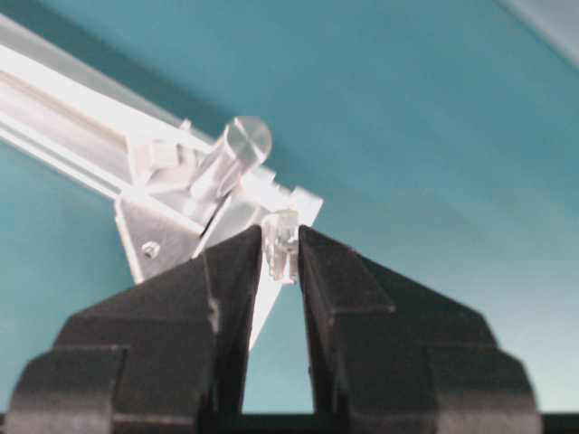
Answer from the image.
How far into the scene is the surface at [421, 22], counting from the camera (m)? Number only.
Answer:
0.253
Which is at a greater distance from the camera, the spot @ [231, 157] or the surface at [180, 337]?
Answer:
spot @ [231, 157]
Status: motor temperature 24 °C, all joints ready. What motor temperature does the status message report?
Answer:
24 °C
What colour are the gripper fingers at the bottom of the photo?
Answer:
The gripper fingers are black.
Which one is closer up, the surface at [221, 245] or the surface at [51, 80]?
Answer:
surface at [221, 245]
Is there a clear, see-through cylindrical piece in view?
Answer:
Yes, a clear cylindrical piece is in view.
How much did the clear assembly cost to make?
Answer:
I can't tell what it cost from a photo.
